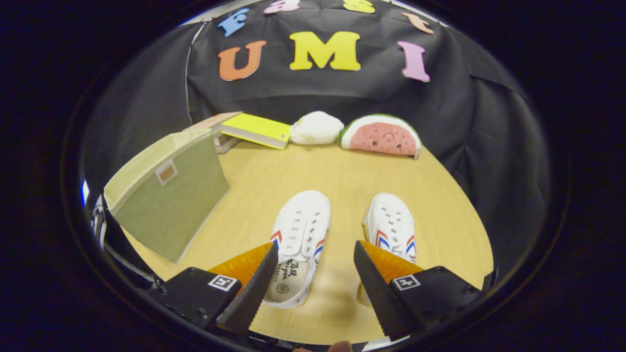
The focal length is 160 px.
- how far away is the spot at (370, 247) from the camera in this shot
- I'd say 0.12 meters.
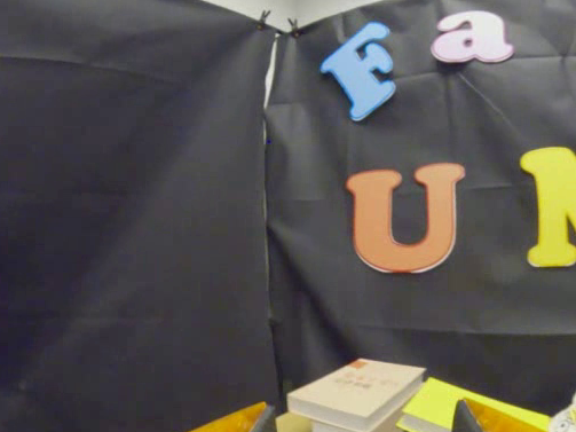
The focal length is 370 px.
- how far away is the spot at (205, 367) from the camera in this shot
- I'd say 0.95 meters.
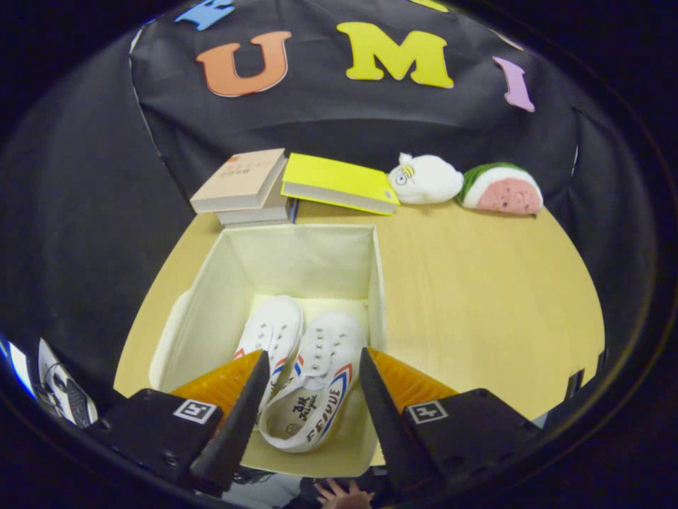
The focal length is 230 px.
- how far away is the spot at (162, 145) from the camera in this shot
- I'd say 0.60 meters.
